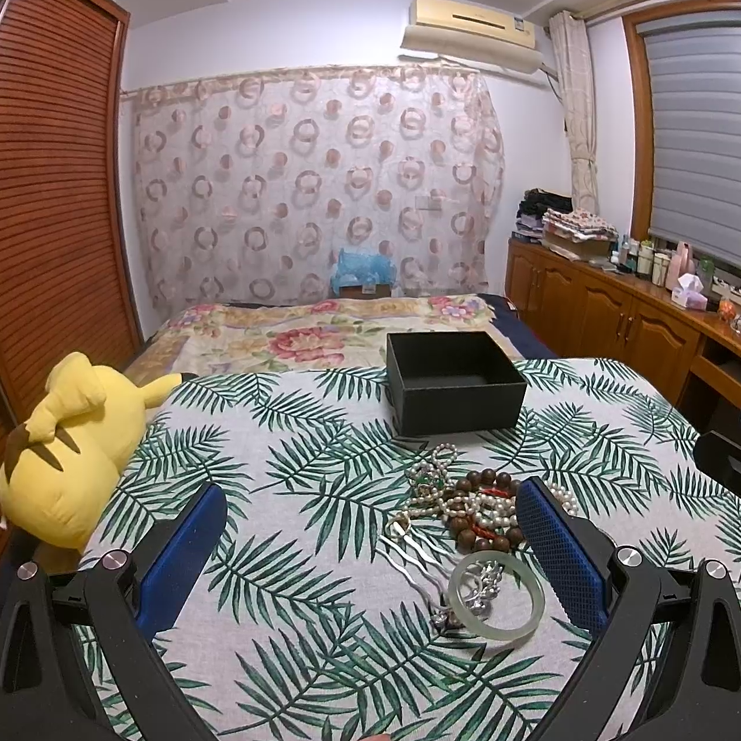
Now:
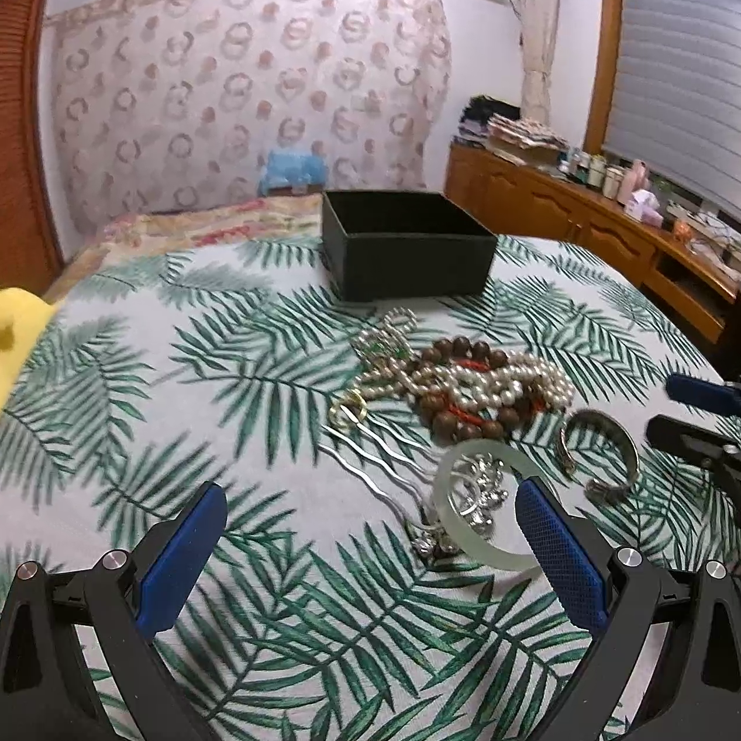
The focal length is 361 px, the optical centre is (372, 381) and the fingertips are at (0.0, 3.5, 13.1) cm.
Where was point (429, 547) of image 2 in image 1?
[442, 621]
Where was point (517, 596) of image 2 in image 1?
[501, 659]
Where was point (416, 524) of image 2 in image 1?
[436, 605]
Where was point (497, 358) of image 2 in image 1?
[515, 487]
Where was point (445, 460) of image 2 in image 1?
[462, 563]
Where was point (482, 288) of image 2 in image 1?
[515, 421]
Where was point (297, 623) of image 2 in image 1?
[347, 661]
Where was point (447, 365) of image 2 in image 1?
[476, 492]
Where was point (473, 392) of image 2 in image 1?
[491, 514]
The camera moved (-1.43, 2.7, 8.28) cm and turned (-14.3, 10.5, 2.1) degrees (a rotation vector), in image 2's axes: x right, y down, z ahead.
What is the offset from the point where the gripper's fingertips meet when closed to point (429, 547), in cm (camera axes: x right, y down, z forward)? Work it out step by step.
In image 1: (442, 621)
Lens distortion: too large to triangulate
Estimated depth: about 14.3 cm
Right of the camera: about 2.5 cm
Down from the camera: about 7.2 cm
Offset = (right, down, depth) - fingertips = (2.5, 7.2, 14.3) - (0.0, 3.5, 13.1) = (2.5, 3.7, 1.2) cm
Between the fingers? no
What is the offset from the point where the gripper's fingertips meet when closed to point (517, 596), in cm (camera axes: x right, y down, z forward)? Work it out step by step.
In image 1: (501, 659)
Lens distortion: too large to triangulate
Estimated depth: about 13.3 cm
Right of the camera: about 6.6 cm
Down from the camera: about 9.7 cm
Offset = (right, down, depth) - fingertips = (6.6, 9.7, 13.3) - (0.0, 3.5, 13.1) = (6.6, 6.2, 0.2) cm
Between the fingers? no
